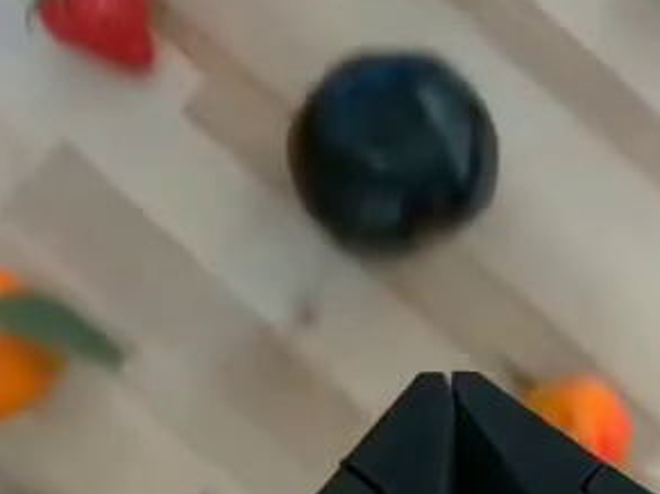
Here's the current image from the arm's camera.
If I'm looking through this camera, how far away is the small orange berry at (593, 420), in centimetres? roughly 20.1cm
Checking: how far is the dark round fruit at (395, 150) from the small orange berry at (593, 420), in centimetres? roughly 9.4cm
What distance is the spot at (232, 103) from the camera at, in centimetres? roughly 23.6cm
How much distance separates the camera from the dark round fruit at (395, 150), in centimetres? roughly 18.3cm
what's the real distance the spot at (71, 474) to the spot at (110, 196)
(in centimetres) roughly 8.7cm
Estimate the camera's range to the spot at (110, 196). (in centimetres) roughly 23.7cm
